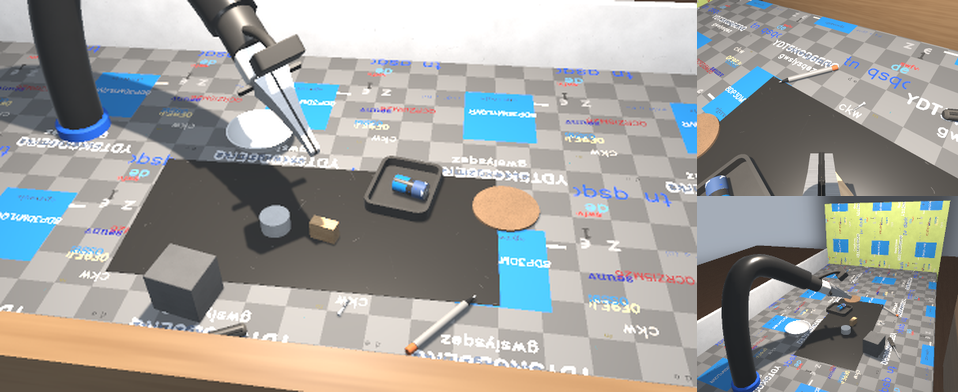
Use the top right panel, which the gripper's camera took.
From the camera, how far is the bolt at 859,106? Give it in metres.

About 0.30 meters.

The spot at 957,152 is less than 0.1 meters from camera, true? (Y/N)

N.

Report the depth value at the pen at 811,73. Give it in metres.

About 0.36 meters.

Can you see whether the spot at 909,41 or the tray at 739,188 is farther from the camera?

The spot at 909,41.

